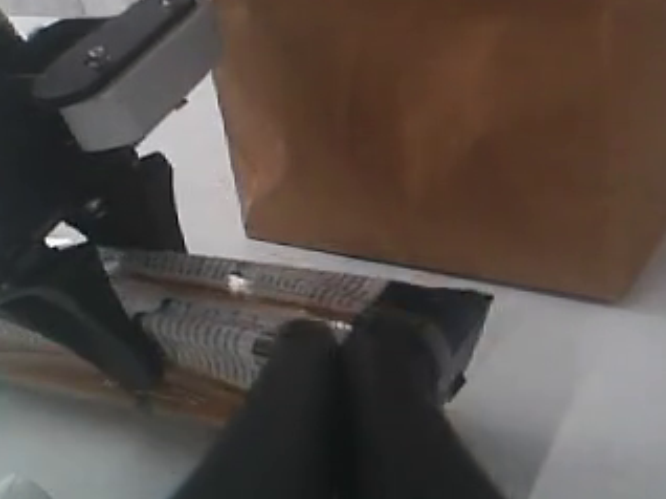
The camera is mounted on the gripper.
Q1. Quick one: depth of the noodle packs @ (x=218, y=317)?
A1. 38.9 cm

Q2. Tell me the distance between the camera and the point at (x=602, y=254).
A2. 46.3 cm

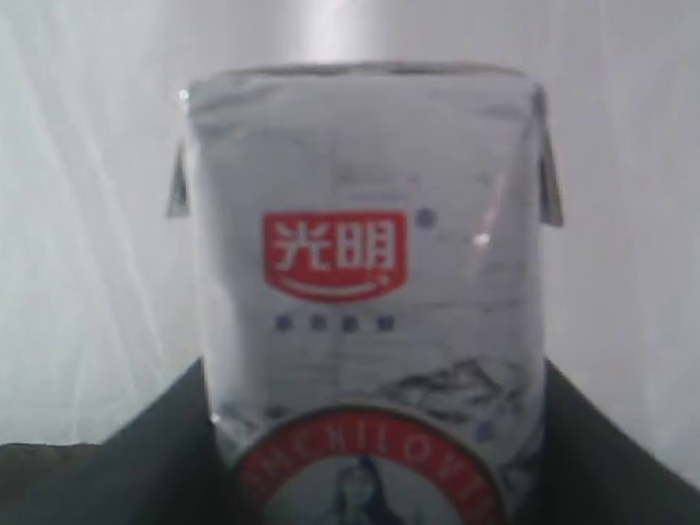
Q3. Quick one: depth of the point at (x=345, y=328)?
A3. 7.7 cm

Q4. Tell me the distance between the camera and the small blue-white carton @ (x=365, y=308).
A4. 7.7 cm

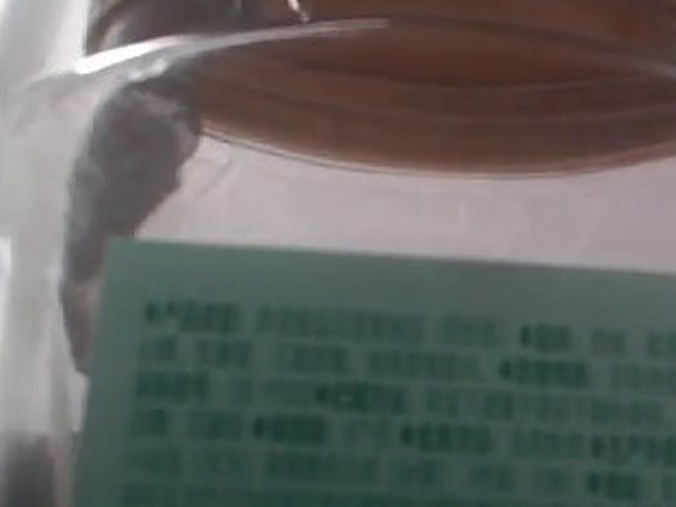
Q5. Quick one: depth of the jar @ (x=423, y=313)?
A5. 8.0 cm

Q6. Tell me the distance between the camera and the point at (x=258, y=427).
A6. 7.9 cm

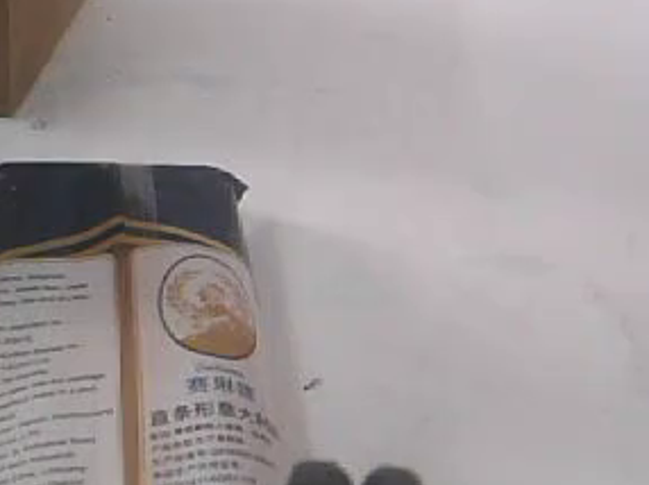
Q7. Quick one: depth of the noodle packs @ (x=100, y=438)?
A7. 29.2 cm

Q8. Tell me the distance between the camera and the point at (x=239, y=393).
A8. 30.8 cm

